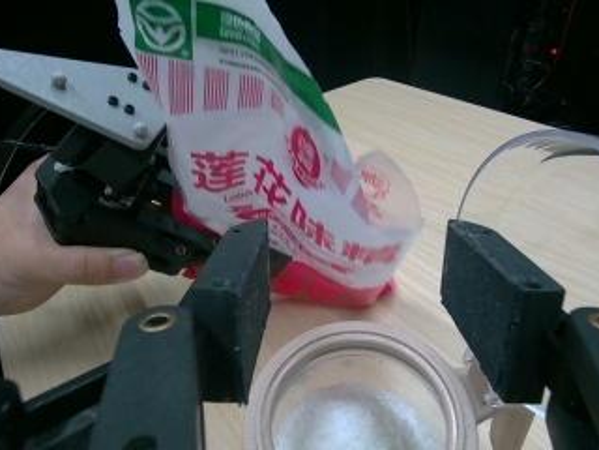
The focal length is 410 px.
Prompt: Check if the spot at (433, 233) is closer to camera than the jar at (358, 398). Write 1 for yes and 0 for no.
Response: 0

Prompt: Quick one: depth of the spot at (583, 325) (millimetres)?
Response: 61 mm

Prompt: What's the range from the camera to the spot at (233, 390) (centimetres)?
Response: 7.7 cm

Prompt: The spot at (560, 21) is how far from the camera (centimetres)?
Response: 165.5 cm

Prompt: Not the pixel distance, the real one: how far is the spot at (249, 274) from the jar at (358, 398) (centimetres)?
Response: 10.7 cm

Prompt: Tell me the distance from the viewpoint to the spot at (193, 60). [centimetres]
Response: 15.8 cm

